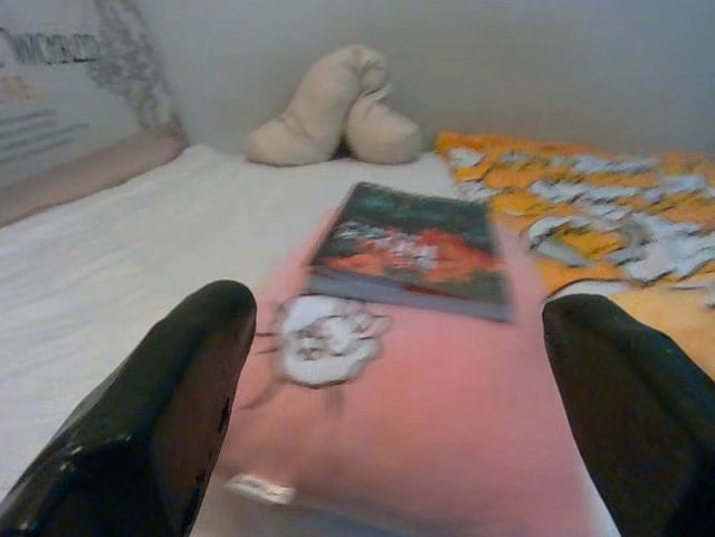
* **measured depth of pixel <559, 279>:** 56.9 centimetres
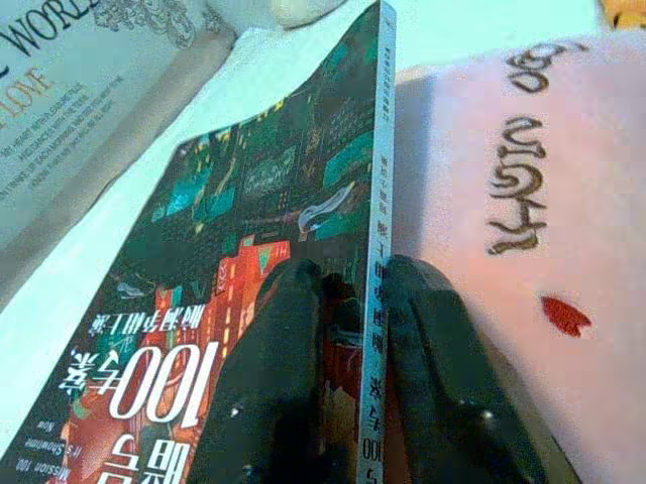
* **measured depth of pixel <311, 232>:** 12.5 centimetres
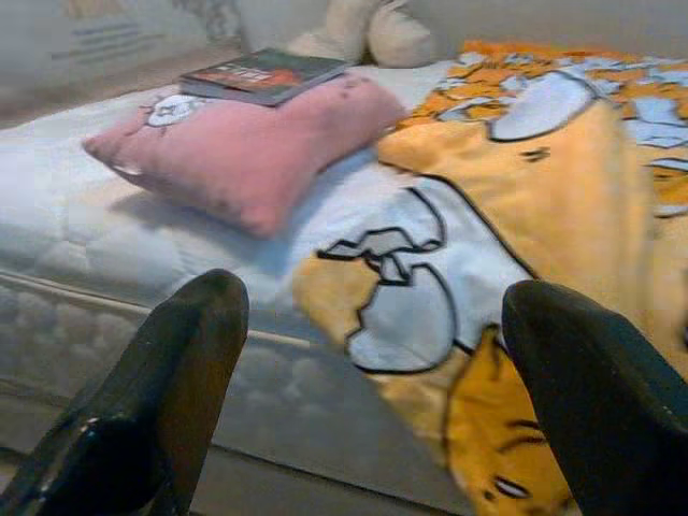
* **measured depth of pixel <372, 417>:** 44.3 centimetres
